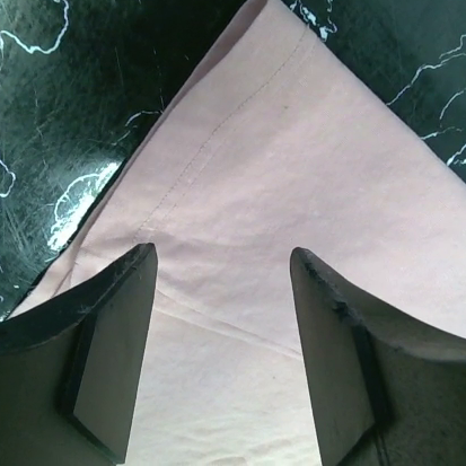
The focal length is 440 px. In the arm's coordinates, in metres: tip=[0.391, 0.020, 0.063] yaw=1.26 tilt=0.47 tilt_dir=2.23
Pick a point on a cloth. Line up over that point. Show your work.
Cloth: at (275, 155)
Where the gripper would land: (194, 195)
Error right in the image ≈ 0.036 m
Error up in the image ≈ 0.015 m
Image right, in the arm's axes = (cos(yaw), sin(yaw)) = (cos(1.26), sin(1.26)) = (0.306, 0.952)
Image up, in the arm's axes = (-sin(yaw), cos(yaw)) = (-0.952, 0.306)
Move = error right * image right + error up * image up = 0.036 * (0.306, 0.952) + 0.015 * (-0.952, 0.306) = (-0.003, 0.039) m
New position = tip + move = (0.391, 0.020) + (-0.003, 0.039) = (0.388, 0.059) m
Distance to move = sqrt((-0.003)^2 + 0.039^2) = 0.039 m
Already lined up (within 0.02 m)? 0.039 >= 0.02, so no
